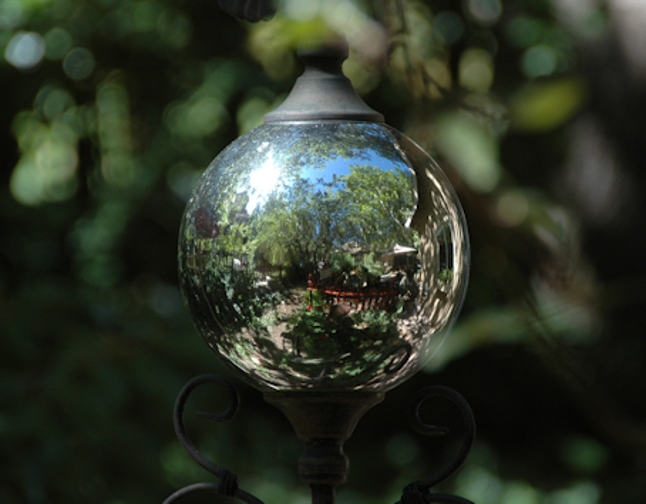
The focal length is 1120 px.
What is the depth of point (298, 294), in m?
0.734
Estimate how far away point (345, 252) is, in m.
0.730
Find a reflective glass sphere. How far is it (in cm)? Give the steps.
Location: (325, 256)
Endpoints: (179, 248), (467, 262)
Apparent span = √((467 − 179)² + (262 − 248)²) = 288 px
Actual span ≈ 19.3 cm
Depth = focal length × actual span / apparent span = 1120 × 19.3 / 288 = 75.1 cm
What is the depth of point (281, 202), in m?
0.735
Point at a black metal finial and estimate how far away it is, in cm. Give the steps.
Location: (323, 91)
Endpoints: (265, 116), (353, 88)
Apparent span = √((353 − 265)² + (116 − 88)²) = 92 px
Actual span ≈ 6.6 cm
Depth = focal length × actual span / apparent span = 1120 × 6.6 / 92 = 80.3 cm
